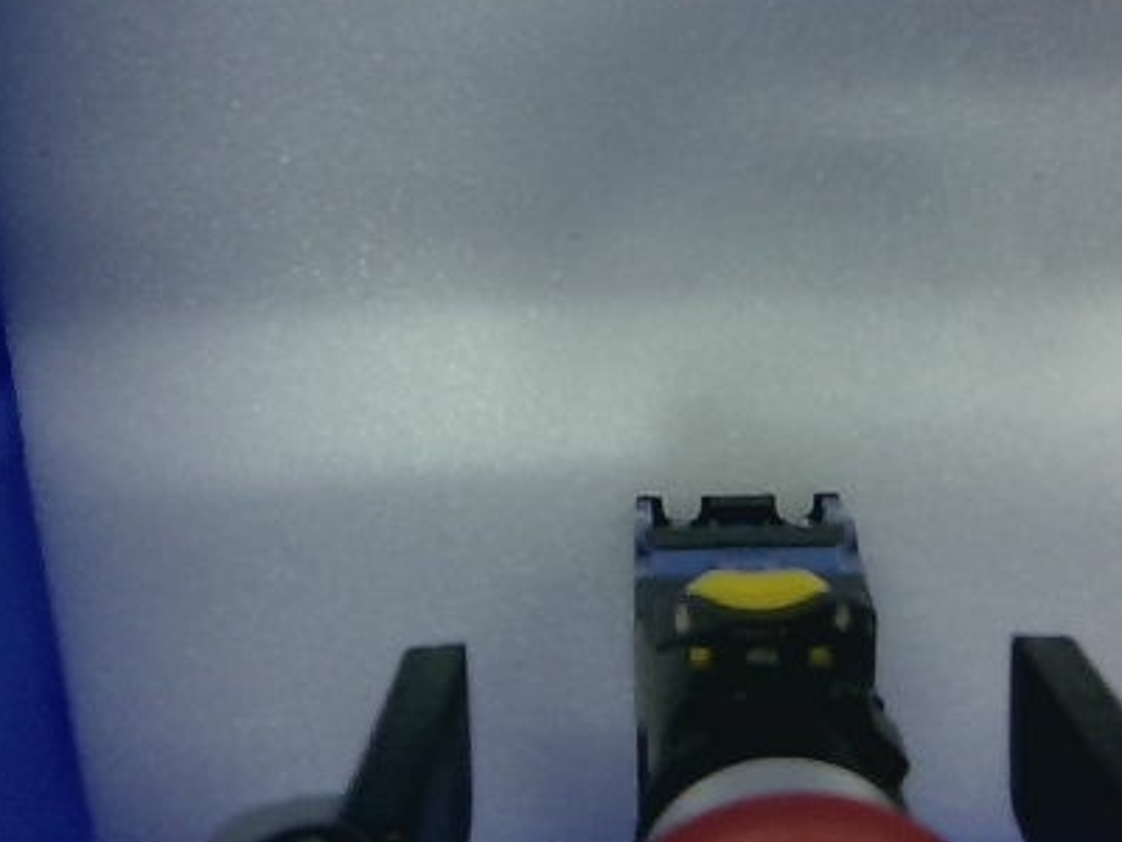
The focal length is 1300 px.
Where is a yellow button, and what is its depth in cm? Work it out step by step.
Position in the image: (741, 590)
Opposite edges: (688, 590), (828, 590)
Size in pixels = 828 − 688 = 140 px
Physical size ≈ 1.8 cm
Distance = focal length × physical size ÷ size in pixels = 1300 × 1.8 ÷ 140 = 16.7 cm
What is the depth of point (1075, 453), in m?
0.211
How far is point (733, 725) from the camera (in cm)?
15.1
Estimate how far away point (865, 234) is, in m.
0.205
